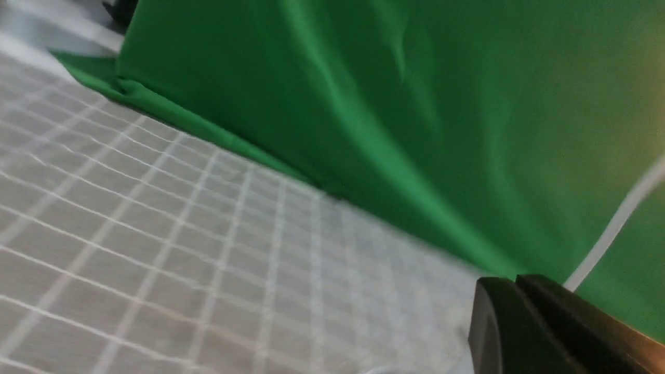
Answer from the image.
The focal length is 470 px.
In camera coordinates, pixel column 343, row 92 has a depth of 580 millimetres.
Between pixel column 155, row 18 and pixel column 162, row 209, the more distant from the lens is pixel column 155, row 18.
Pixel column 506, row 322 sits 95 millimetres from the camera.
Along the camera's viewing axis, pixel column 638, row 250 is 682 millimetres out.
The distance from the camera to pixel column 88, row 66 comes out to 602 millimetres.
The range from the camera to pixel column 632, row 196 is 642 millimetres.
